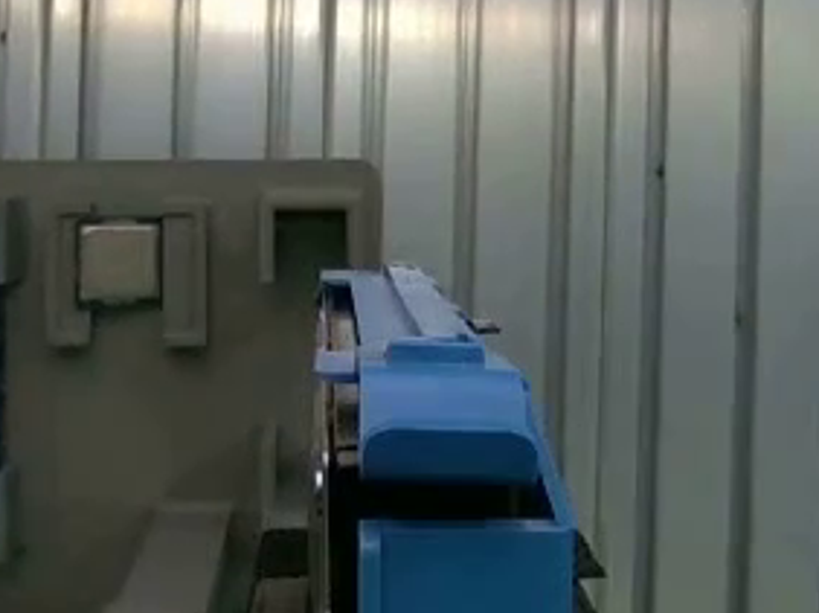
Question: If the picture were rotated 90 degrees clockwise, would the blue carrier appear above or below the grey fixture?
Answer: below

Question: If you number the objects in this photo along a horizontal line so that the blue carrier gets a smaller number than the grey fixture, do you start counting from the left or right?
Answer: right

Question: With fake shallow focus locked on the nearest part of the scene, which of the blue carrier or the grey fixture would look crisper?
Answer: the blue carrier

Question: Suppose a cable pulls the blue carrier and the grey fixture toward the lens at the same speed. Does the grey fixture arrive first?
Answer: no

